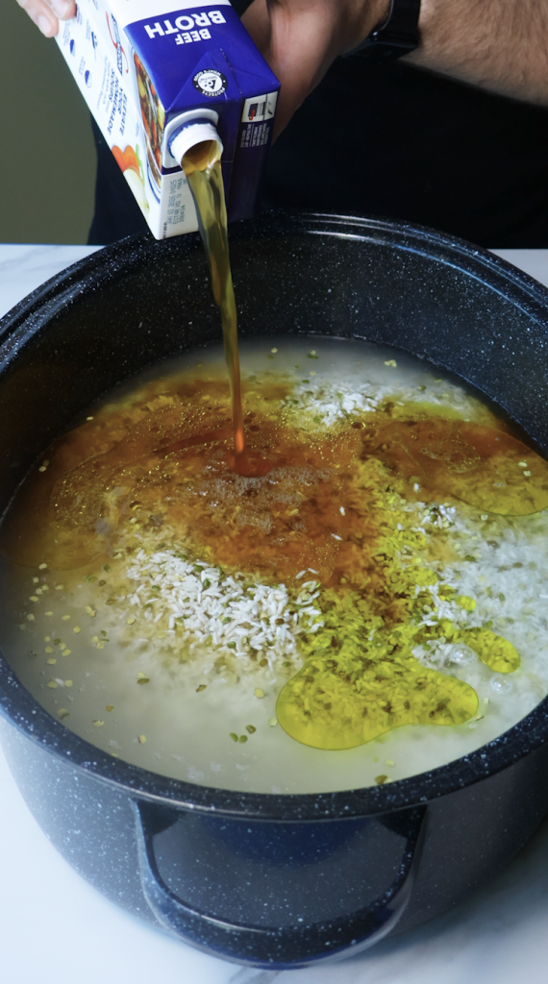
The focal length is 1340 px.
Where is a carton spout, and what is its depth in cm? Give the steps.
Location: (196, 141)
Opposite edges: (186, 176), (200, 113)
Size in the image = √((200 − 186)² + (176 − 113)²) = 65 px
Physical size ≈ 3.5 cm
Depth = focal length × physical size / size in the image = 1340 × 3.5 / 65 = 72.2 cm
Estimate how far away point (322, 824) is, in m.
0.594
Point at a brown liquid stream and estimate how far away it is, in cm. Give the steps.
Location: (219, 271)
Opposite edges: (202, 144), (246, 472)
Size in the image = √((246 − 202)² + (472 − 144)²) = 331 px
Physical size ≈ 19.7 cm
Depth = focal length × physical size / size in the image = 1340 × 19.7 / 331 = 79.8 cm
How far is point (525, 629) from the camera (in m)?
0.791
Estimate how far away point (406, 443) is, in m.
0.911
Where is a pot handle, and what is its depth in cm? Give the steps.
Location: (288, 936)
Opposite edges: (146, 900), (404, 909)
Size in the image = √((404 − 146)² + (909 − 900)²) = 258 px
Physical size ≈ 12.6 cm
Depth = focal length × physical size / size in the image = 1340 × 12.6 / 258 = 65.4 cm
